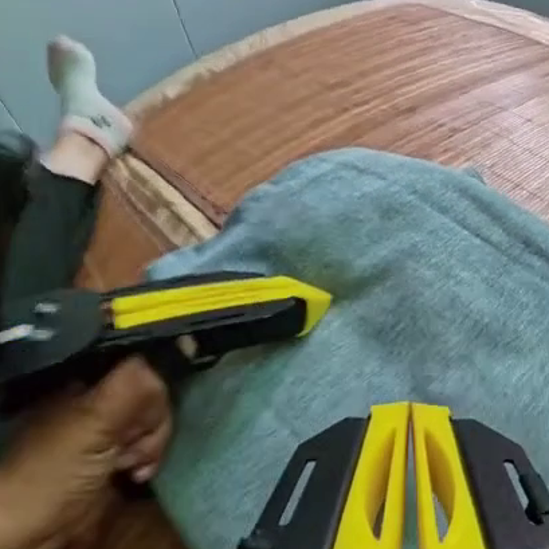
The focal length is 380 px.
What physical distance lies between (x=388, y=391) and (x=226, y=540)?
0.133m

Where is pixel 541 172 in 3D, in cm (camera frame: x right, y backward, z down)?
(26.4, -34.4, -13.3)

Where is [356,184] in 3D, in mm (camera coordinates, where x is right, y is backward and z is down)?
(64, -323, -77)

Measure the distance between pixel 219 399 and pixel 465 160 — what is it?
342 millimetres

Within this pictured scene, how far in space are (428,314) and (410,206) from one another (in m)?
0.100

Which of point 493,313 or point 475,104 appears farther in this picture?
point 475,104

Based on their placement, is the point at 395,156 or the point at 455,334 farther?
the point at 395,156

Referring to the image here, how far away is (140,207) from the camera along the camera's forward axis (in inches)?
20.27

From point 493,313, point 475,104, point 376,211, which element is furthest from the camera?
point 475,104

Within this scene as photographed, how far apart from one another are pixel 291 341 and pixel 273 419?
0.181 ft

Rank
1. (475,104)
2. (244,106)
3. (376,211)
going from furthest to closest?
(244,106) → (475,104) → (376,211)

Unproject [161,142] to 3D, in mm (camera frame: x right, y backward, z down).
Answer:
(-186, -624, -215)

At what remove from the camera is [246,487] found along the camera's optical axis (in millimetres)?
200

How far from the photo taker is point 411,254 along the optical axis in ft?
0.874

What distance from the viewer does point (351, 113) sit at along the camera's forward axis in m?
0.501

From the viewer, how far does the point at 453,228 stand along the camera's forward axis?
0.267m

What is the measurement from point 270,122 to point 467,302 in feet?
1.349

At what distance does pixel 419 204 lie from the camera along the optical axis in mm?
290

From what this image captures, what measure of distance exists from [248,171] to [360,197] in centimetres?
19.6

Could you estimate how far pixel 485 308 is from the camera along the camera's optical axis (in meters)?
0.220

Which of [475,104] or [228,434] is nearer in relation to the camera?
[228,434]

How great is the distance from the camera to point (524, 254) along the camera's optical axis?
0.235 meters

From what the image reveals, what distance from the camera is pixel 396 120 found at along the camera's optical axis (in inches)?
18.33
